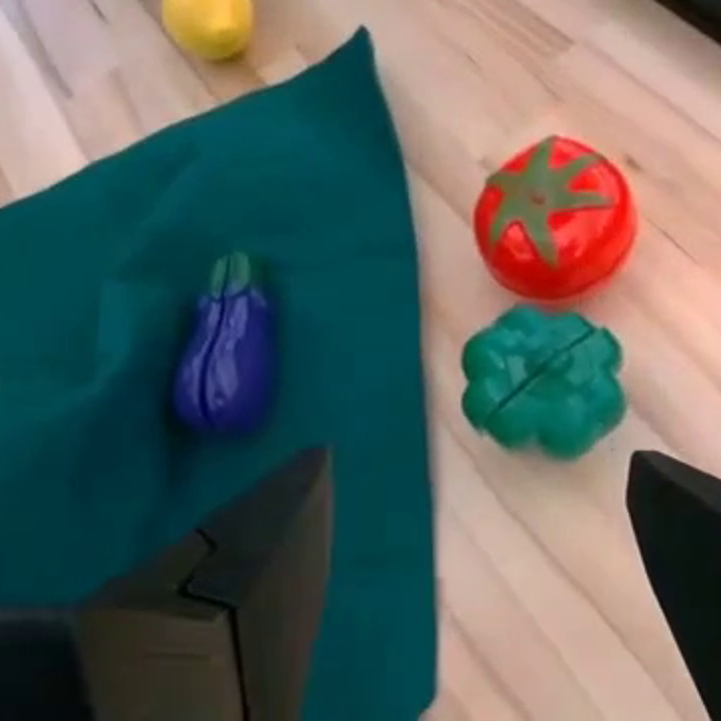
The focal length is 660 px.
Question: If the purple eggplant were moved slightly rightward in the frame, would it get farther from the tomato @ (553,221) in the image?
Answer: No.

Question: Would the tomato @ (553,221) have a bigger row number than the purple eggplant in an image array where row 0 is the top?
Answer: No.

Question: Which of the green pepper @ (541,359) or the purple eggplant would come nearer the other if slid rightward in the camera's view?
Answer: The purple eggplant.

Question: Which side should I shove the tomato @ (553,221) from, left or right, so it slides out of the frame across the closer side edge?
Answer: Left.

